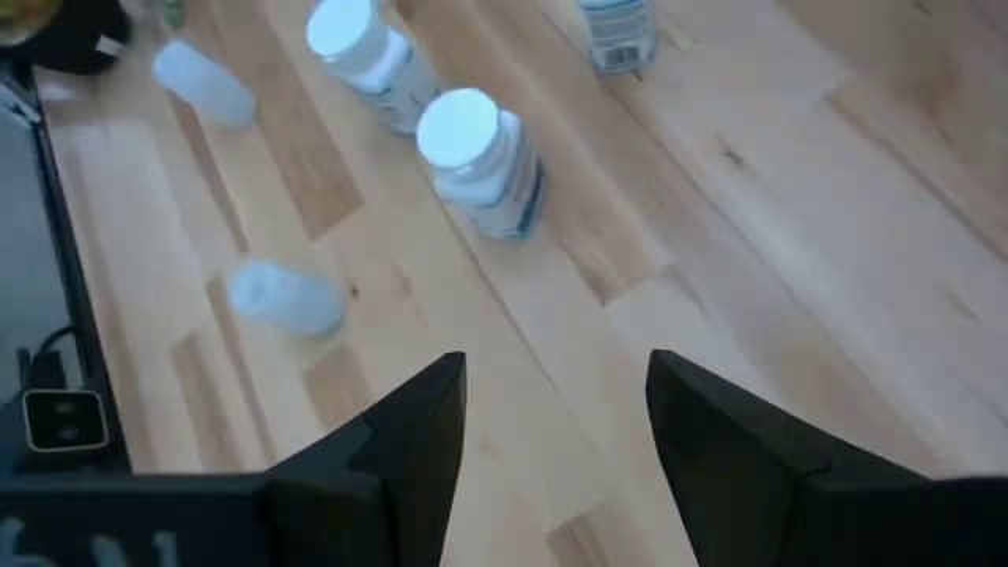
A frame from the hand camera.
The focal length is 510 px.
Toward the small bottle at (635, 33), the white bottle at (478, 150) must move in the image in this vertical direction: up.
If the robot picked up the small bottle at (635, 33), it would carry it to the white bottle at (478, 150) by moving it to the left in the frame.
